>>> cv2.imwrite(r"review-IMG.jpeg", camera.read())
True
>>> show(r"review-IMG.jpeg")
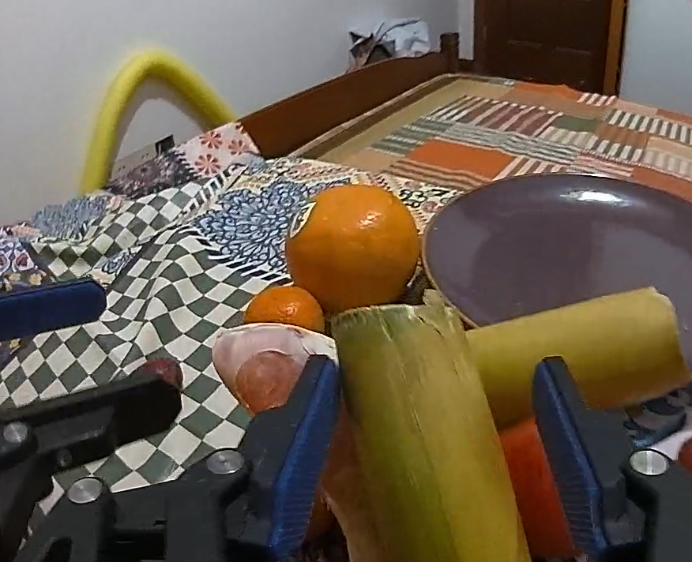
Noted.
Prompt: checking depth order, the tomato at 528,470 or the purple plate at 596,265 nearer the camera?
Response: That would be the tomato.

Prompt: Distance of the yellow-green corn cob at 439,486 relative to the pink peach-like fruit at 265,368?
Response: The distance is about 0.063m.

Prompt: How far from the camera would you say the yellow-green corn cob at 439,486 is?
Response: Somewhere near 0.098m.

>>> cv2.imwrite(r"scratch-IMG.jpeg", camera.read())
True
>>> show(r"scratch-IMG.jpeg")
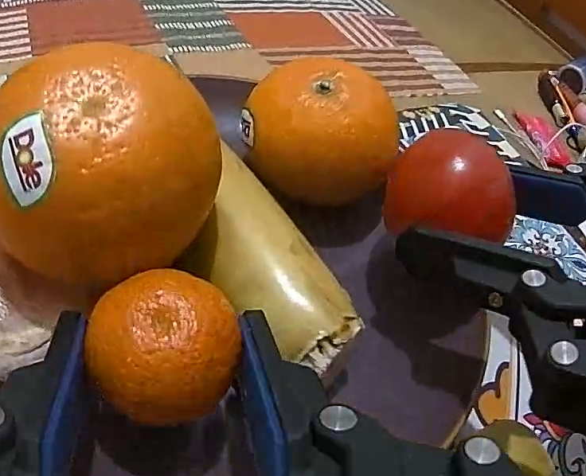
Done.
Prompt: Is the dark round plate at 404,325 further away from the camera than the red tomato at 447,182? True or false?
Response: true

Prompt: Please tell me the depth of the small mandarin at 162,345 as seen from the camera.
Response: Close to 0.100m.

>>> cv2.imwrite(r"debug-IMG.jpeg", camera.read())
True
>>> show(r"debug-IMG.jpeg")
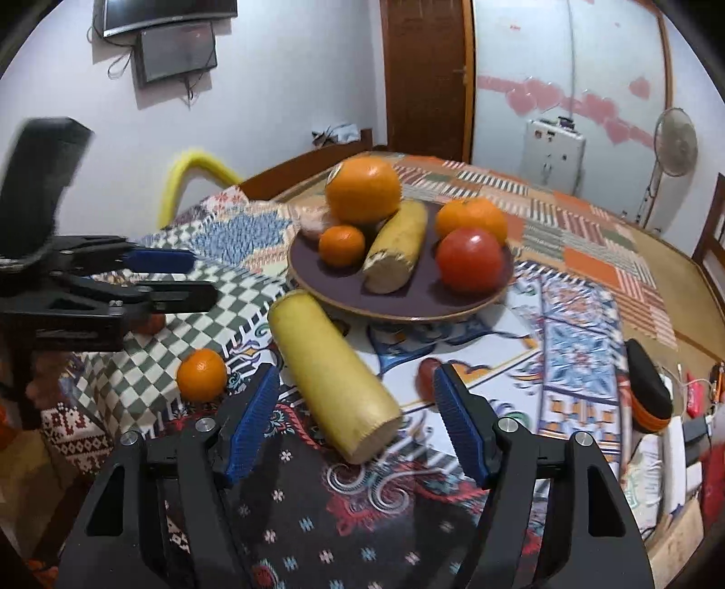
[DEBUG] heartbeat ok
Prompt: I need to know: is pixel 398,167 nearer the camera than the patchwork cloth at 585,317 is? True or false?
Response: false

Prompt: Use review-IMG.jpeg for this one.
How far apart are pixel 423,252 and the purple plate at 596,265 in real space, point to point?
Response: My estimate is 0.098m.

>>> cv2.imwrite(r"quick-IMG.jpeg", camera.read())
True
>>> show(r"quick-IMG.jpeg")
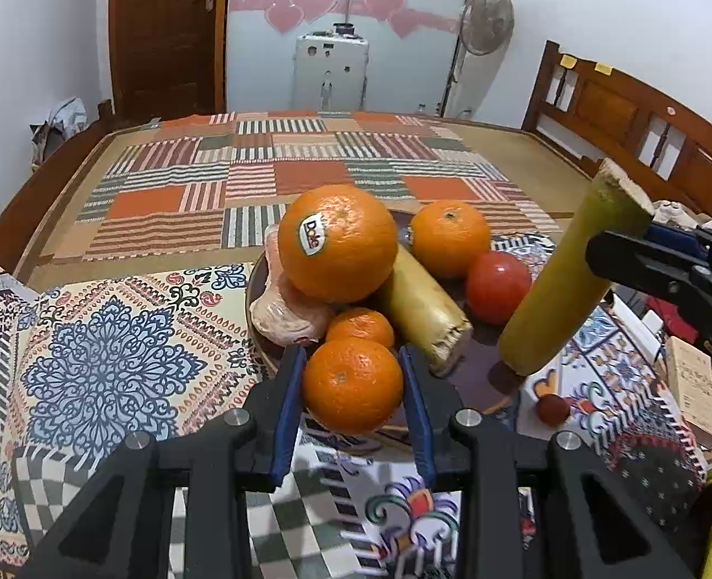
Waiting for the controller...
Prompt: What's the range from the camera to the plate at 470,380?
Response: Roughly 0.186m.

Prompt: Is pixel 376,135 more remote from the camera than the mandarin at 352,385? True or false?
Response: true

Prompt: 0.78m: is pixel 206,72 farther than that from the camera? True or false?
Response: true

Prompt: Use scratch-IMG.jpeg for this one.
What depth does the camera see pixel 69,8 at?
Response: Maybe 0.625m.

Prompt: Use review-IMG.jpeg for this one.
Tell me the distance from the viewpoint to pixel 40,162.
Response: Approximately 1.035m.

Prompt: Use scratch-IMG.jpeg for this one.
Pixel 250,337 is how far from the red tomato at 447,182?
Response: Just about 0.078m.

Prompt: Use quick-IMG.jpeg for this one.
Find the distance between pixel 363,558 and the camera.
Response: Its depth is about 0.121m.

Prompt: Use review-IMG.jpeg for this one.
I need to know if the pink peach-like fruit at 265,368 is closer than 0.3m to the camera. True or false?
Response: true

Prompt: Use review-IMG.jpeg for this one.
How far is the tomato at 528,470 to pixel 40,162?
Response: Best guess: 1.280m.

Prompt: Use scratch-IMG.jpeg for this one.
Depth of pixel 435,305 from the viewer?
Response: Roughly 0.179m.

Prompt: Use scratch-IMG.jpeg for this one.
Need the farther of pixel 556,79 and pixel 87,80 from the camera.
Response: I think pixel 556,79.

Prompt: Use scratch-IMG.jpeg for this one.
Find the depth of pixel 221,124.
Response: 0.213m.

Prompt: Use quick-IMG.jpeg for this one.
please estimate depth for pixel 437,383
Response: About 0.095m.

